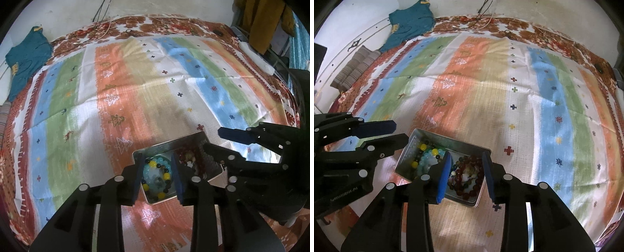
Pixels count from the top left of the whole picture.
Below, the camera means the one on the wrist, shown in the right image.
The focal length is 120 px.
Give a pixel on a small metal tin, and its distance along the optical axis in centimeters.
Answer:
(422, 134), 21.3 centimeters

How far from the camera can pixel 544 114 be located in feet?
0.89

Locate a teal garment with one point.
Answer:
[411,21]

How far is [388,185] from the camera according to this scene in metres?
0.06

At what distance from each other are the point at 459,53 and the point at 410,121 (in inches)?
13.37

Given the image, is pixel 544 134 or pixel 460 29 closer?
pixel 544 134

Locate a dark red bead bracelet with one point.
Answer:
(469, 175)

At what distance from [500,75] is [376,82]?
51.7 centimetres

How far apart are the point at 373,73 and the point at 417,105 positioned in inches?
18.37

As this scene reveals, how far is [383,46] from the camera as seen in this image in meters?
0.56

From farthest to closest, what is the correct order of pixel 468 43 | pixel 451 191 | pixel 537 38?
pixel 537 38, pixel 468 43, pixel 451 191

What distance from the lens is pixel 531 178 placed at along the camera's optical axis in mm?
191

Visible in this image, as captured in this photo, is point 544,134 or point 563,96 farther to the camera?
point 563,96

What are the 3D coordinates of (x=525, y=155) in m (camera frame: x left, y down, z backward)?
(-0.116, 0.059, -0.221)

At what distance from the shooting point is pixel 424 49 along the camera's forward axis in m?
0.48

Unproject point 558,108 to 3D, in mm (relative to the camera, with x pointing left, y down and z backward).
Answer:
(-261, -53, -273)

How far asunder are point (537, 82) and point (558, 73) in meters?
0.18

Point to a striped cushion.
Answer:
[355,64]

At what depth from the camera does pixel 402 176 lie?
0.17 metres

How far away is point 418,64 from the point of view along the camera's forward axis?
40.7 cm

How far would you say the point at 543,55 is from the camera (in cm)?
42.4
